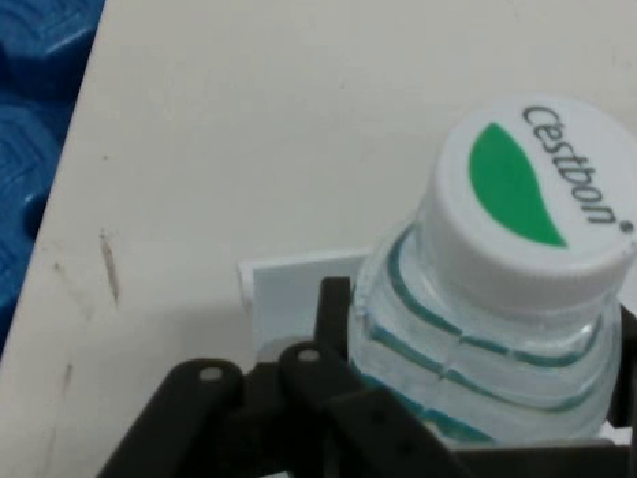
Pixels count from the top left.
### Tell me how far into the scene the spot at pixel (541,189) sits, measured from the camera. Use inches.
approx. 5.2 in

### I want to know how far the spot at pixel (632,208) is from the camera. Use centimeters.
approx. 13.1 cm

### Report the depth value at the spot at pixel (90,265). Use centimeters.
approx. 33.6 cm

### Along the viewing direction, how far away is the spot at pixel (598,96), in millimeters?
approx. 381 mm

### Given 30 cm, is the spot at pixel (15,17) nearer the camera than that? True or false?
false

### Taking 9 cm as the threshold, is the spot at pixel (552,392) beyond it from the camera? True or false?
true

